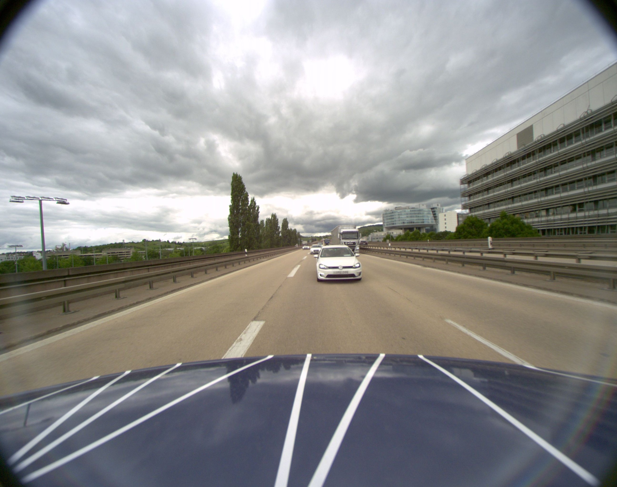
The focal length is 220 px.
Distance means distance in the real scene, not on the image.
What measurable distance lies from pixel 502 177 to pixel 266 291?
73.7 meters

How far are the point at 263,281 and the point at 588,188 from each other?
59164mm

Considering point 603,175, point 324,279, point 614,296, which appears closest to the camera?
point 614,296

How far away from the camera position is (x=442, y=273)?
1077cm

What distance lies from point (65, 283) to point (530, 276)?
15.1m

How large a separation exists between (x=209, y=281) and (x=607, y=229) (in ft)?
195

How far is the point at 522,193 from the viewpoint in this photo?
49546 millimetres

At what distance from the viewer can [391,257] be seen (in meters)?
20.1

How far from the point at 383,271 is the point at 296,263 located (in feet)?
26.9

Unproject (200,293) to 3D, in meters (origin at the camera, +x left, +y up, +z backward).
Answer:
(4.00, -1.74, -7.92)

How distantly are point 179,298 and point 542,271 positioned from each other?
1163 centimetres

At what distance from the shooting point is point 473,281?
328 inches

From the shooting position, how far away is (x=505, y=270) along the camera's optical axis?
904cm

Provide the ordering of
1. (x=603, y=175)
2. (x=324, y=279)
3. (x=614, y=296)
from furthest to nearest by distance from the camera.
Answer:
(x=603, y=175)
(x=324, y=279)
(x=614, y=296)

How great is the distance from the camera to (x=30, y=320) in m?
5.20

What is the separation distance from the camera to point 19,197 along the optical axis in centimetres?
1902

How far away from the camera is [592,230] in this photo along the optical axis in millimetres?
37577

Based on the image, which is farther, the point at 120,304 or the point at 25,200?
the point at 25,200

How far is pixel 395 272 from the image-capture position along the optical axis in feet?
37.8

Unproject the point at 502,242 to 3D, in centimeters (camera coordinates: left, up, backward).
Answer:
(-2208, 38, -2486)

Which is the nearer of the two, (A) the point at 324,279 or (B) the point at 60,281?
(B) the point at 60,281

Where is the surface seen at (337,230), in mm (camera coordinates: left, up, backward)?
(-4108, 2318, -31899)

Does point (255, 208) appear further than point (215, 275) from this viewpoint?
Yes
